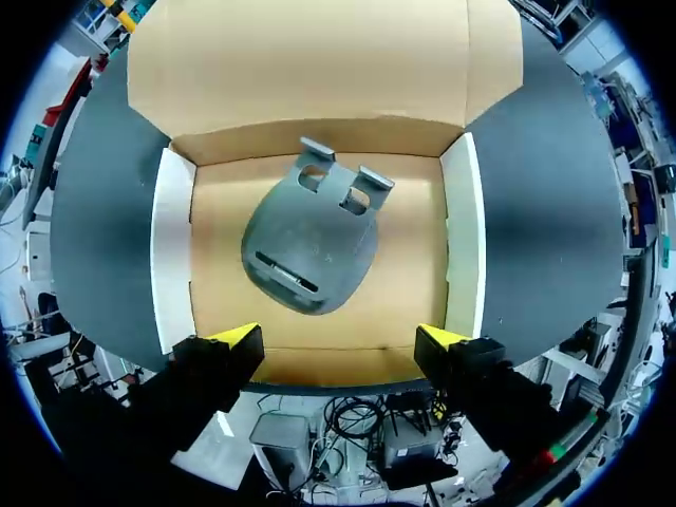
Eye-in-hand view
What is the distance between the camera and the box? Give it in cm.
12.6 centimetres.
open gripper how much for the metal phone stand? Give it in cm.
7.6 centimetres.
